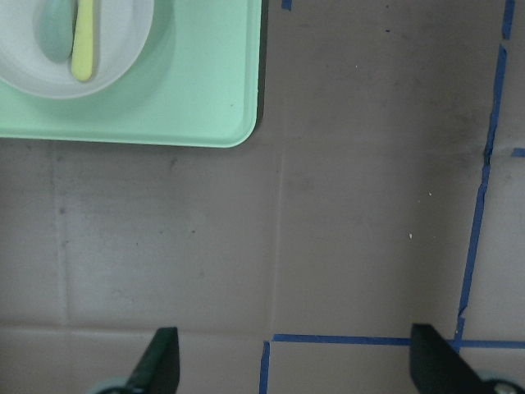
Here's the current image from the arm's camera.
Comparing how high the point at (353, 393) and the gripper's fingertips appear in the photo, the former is lower.
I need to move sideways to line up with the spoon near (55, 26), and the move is 23 cm to the left.
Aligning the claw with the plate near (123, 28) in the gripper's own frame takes 16 cm to the left and 21 cm up.
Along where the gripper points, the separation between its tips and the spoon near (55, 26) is 24 cm.
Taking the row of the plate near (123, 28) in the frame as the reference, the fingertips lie below it.
